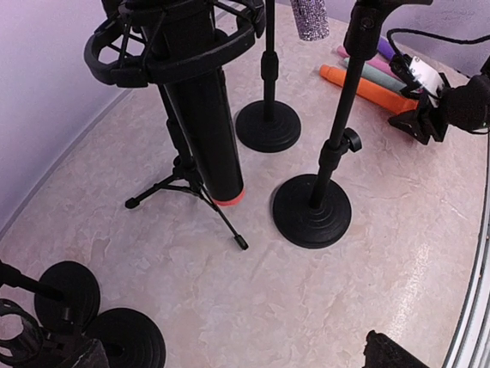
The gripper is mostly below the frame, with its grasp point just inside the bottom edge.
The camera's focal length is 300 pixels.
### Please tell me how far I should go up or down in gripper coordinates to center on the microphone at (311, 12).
15.4cm up.

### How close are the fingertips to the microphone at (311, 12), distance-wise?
Approximately 32.3cm.

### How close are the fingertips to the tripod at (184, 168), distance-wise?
Approximately 30.6cm.

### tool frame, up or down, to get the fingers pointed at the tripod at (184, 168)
Down.

